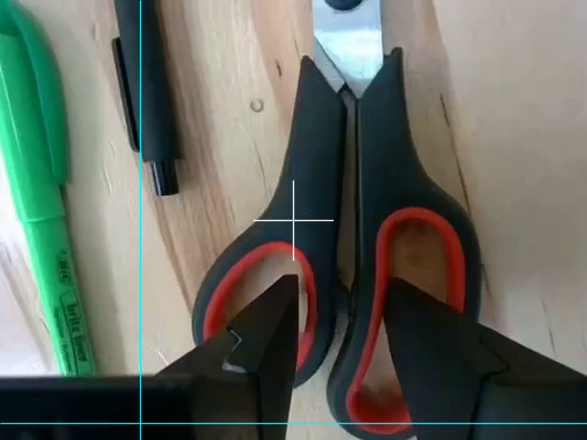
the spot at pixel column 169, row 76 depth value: 99 mm
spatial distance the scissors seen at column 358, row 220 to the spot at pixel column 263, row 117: 34 mm
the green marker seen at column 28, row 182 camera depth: 106 mm
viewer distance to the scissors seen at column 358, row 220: 94 mm
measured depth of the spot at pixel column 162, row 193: 101 mm
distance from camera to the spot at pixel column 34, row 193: 107 mm
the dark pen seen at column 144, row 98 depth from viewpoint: 98 mm
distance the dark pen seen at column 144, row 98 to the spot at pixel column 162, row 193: 24 mm
